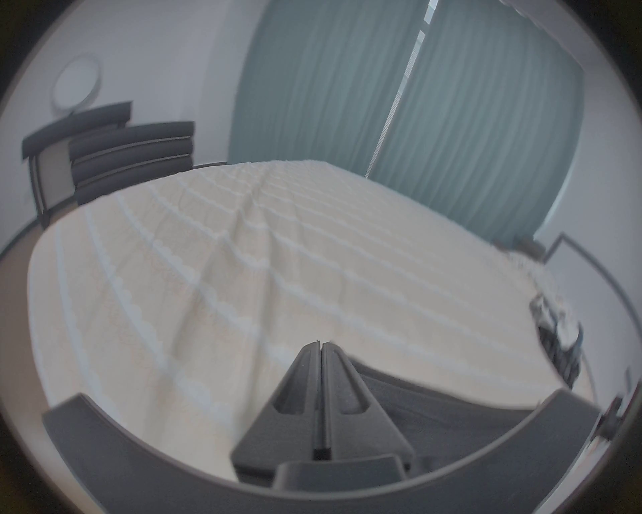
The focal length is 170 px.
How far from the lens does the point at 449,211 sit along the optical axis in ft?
4.165

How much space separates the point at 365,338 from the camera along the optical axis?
0.183 metres

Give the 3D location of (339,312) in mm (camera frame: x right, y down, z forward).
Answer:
(23, 66, 204)

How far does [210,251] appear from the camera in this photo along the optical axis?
214 mm

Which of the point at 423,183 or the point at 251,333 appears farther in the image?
the point at 423,183

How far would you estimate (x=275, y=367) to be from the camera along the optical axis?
0.136 metres

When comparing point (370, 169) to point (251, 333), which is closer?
point (251, 333)

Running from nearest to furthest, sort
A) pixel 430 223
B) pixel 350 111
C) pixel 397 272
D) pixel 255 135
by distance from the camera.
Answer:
pixel 397 272
pixel 430 223
pixel 350 111
pixel 255 135

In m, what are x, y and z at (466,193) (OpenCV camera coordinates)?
(1.227, -0.531, 1.139)

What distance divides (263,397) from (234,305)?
0.095 metres

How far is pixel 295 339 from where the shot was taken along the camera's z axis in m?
0.162

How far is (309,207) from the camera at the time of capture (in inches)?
16.66

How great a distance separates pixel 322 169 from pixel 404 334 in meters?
0.936

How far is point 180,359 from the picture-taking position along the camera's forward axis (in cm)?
11.0

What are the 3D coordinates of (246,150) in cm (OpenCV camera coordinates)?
(-85.9, -124.1, 173.0)

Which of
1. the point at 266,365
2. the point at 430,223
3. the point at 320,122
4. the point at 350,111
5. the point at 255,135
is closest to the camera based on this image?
the point at 266,365

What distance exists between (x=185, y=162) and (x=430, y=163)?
7.575 ft

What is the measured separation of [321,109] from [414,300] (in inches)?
66.79

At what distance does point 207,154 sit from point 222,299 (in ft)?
7.623

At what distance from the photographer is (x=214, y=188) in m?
0.370

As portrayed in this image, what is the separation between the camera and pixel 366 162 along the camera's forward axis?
4.450 feet

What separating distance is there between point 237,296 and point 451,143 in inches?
66.16

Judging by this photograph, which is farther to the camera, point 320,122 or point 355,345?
point 320,122
